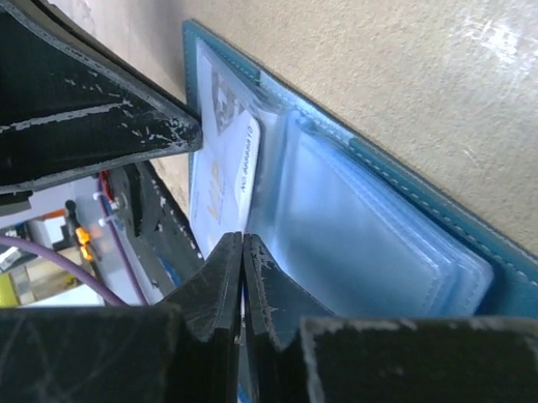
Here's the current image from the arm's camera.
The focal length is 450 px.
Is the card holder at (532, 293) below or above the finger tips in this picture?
Below.
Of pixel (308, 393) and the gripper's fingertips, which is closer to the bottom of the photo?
Pixel (308, 393).
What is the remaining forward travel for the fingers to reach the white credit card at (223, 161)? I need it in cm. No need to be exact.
3 cm.
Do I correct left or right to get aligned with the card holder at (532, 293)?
Right.
